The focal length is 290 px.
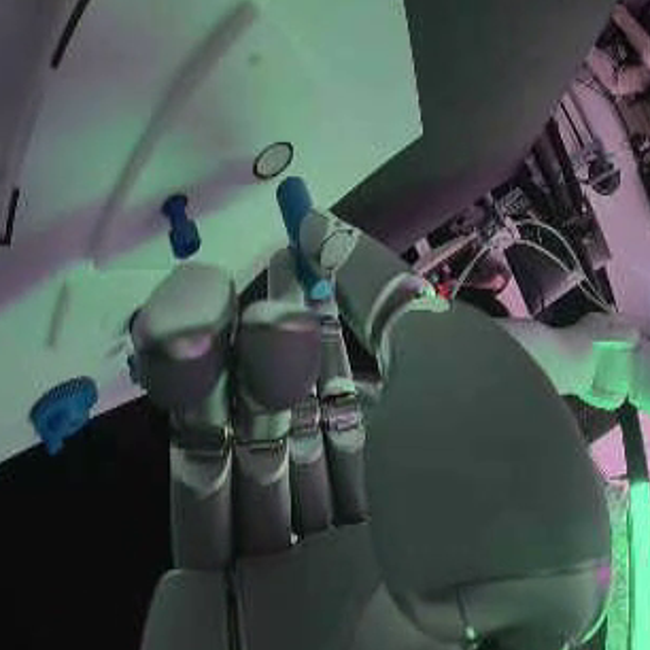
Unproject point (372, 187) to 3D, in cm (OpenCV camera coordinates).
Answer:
(4.0, -9.9, 24.6)

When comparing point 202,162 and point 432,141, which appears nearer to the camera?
point 202,162

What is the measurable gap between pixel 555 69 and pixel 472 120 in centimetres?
9.9

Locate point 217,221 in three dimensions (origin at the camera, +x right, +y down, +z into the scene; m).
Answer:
(-0.061, -0.046, 0.155)

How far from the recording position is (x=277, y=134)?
0.13 m

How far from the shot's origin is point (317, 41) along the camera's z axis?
94 millimetres

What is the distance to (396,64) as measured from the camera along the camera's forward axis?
0.408 feet

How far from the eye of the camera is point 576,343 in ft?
1.01

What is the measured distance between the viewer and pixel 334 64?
0.355 ft

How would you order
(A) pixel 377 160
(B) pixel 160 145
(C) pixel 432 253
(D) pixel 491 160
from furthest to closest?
(C) pixel 432 253 → (D) pixel 491 160 → (A) pixel 377 160 → (B) pixel 160 145

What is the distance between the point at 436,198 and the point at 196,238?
0.35 m

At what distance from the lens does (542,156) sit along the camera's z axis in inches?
15.53

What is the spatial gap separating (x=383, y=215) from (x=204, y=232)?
0.23m

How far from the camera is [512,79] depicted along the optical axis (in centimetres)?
17.3

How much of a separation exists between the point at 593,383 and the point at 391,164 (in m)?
0.40

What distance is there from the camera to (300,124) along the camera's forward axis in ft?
0.43

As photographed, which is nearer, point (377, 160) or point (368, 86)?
point (368, 86)

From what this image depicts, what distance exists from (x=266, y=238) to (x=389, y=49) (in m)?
0.13

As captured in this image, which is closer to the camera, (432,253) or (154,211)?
(154,211)

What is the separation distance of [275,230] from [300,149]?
6.8cm

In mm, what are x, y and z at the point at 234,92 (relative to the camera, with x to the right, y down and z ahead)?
(-37, -70, 95)

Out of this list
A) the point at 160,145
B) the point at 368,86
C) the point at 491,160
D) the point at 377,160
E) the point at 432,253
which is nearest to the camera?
the point at 160,145

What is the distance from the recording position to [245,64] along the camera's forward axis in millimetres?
88
